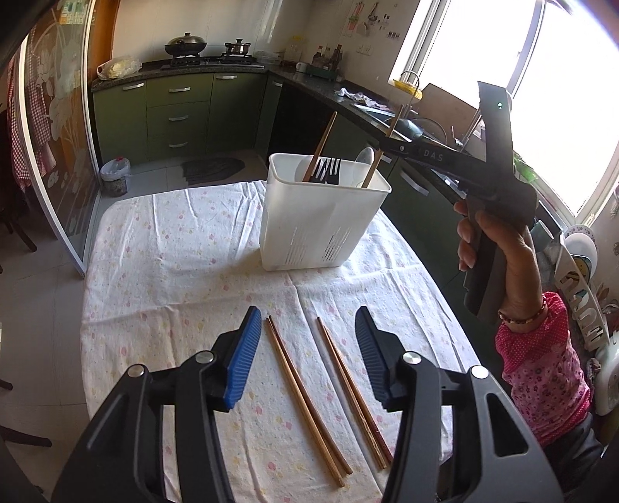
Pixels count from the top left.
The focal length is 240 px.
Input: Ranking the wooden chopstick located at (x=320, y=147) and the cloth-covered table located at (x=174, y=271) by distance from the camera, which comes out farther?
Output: The cloth-covered table
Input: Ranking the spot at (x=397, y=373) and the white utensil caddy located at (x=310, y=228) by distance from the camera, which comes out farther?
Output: The white utensil caddy located at (x=310, y=228)
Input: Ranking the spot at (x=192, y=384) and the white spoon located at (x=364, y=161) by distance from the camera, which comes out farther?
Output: The white spoon located at (x=364, y=161)
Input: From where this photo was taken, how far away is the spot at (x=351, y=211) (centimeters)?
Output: Approximately 28.0 centimeters
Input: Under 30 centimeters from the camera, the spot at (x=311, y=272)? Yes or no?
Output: No
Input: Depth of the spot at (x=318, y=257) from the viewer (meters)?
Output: Approximately 0.346 meters
